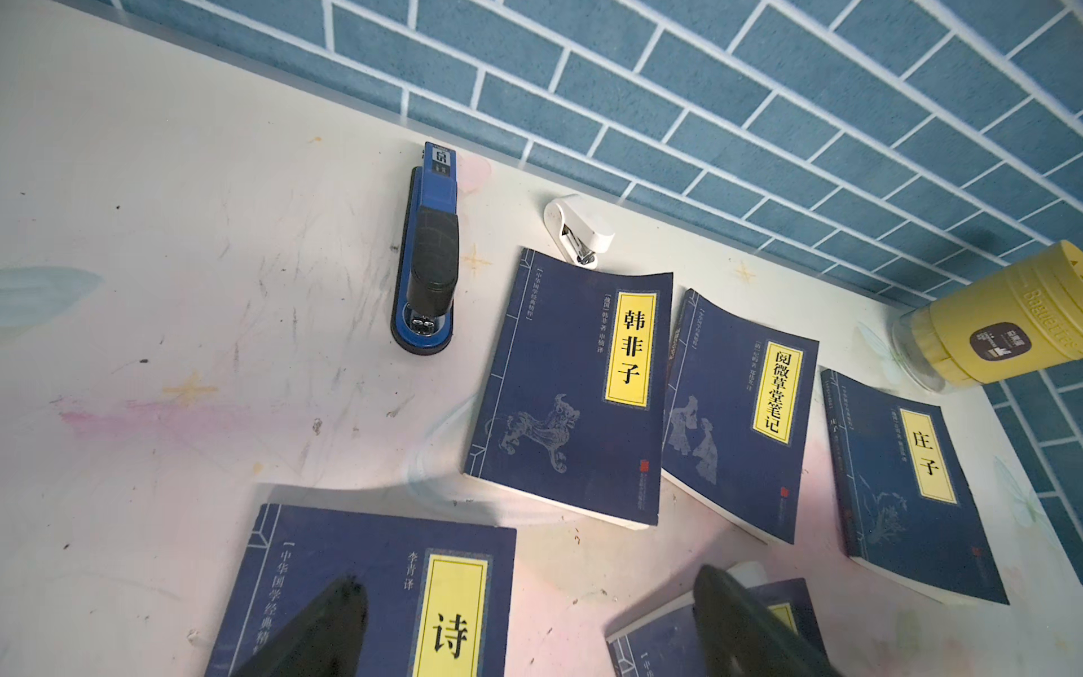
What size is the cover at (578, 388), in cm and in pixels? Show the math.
Physical size ~ 17.7 cm
Endpoints: (559, 504), (598, 272)
Size in the image = sqrt((598 - 559)**2 + (504 - 272)**2) = 235 px
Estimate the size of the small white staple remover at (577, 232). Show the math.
Physical size ~ 6.2 cm
Endpoints: (550, 202), (597, 253)
Size in the image = sqrt((597 - 550)**2 + (253 - 202)**2) = 69 px
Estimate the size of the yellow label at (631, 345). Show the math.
Physical size ~ 8.7 cm
Endpoints: (625, 404), (637, 293)
Size in the image = sqrt((637 - 625)**2 + (404 - 293)**2) = 112 px
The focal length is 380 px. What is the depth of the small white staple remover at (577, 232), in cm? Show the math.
Depth = focal length * physical size / size in the image = 380 * 6.2 / 69 = 34.1 cm
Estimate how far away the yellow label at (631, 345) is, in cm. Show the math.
Depth = focal length * physical size / size in the image = 380 * 8.7 / 112 = 29.5 cm
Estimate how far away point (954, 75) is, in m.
0.317
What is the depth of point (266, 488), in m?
0.200
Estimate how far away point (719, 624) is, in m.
0.080
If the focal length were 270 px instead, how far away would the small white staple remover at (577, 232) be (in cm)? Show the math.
Depth = focal length * physical size / size in the image = 270 * 6.2 / 69 = 24.3 cm
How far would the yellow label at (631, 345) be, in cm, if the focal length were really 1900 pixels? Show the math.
Depth = focal length * physical size / size in the image = 1900 * 8.7 / 112 = 147.6 cm
